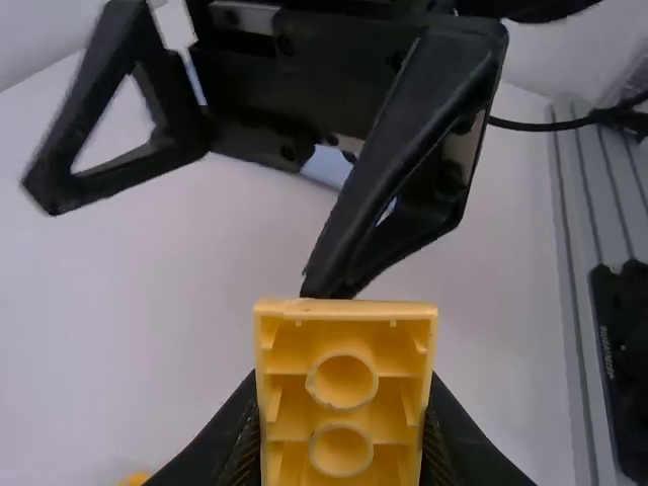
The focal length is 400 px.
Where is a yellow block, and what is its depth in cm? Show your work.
Position in the image: (345, 365)
Opposite edges: (257, 392), (428, 392)
Size in pixels = 428 - 257 = 171 px
Real size ≈ 3.3 cm
Depth = focal length × real size / size in pixels = 400 × 3.3 / 171 = 7.7 cm
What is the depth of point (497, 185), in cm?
54.0
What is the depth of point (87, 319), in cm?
30.9
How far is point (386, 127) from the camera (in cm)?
9.7
